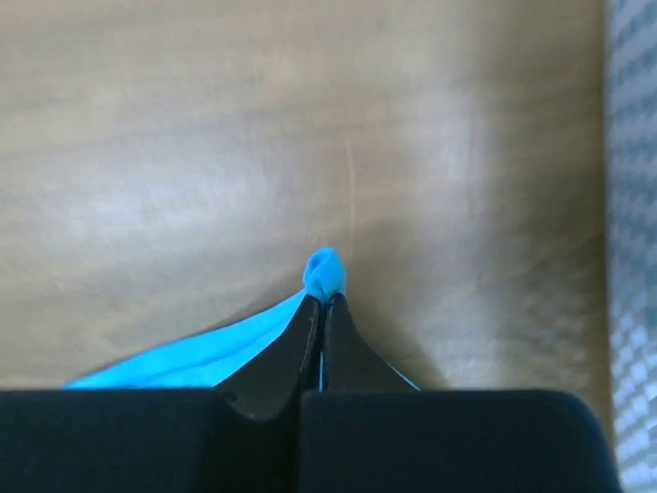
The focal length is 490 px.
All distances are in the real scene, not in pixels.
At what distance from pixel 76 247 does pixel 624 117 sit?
0.679 feet

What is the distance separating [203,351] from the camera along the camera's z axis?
203mm

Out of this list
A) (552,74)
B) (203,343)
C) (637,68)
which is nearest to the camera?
(637,68)

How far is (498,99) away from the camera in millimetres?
176

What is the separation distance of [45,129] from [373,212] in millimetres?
134

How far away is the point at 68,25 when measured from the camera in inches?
7.32

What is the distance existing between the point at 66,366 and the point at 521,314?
192 millimetres

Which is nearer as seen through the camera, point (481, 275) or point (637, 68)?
point (637, 68)

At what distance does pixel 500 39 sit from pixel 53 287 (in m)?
0.203

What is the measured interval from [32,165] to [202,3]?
0.094 metres

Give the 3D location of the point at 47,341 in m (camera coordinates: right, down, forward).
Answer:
(-0.120, 0.040, 0.211)

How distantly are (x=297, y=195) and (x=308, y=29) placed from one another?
6.2 cm

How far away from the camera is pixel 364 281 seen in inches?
7.61

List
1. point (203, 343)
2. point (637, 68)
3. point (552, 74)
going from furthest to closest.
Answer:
1. point (203, 343)
2. point (552, 74)
3. point (637, 68)

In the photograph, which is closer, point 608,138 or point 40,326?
point 608,138

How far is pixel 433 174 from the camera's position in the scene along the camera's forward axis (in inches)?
7.22

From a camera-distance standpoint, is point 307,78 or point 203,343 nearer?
point 307,78

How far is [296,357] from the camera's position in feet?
0.313

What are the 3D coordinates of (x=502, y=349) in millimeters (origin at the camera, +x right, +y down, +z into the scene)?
(70, 41, 193)

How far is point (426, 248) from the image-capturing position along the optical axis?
0.189 metres

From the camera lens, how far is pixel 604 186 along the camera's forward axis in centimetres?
17.8

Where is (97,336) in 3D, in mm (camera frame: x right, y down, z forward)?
(-98, 38, 208)

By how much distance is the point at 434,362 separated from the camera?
0.644 feet
